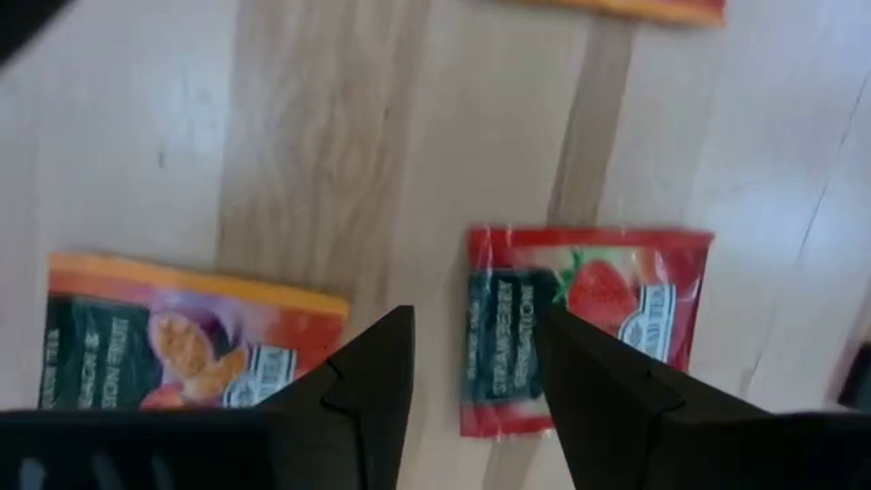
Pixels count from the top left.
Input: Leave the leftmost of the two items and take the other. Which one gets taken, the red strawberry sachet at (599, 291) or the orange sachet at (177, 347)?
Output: the red strawberry sachet
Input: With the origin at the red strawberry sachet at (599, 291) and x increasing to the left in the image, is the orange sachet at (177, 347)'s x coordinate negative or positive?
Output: positive
